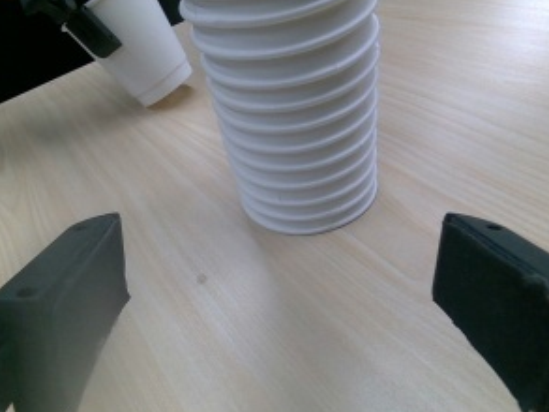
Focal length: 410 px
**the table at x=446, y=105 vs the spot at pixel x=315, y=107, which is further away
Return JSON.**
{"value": "table at x=446, y=105"}

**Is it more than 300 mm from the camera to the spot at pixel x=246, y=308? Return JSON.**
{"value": false}

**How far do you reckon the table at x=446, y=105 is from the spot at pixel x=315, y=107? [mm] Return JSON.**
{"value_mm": 164}

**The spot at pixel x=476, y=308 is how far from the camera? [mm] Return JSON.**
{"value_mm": 87}

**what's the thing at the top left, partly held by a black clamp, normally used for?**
It looks like a paper cup, normally used for holding drinks.

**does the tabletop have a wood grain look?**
Yes, the tabletop shows a light wood grain.

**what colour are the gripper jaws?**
Dark grey to black

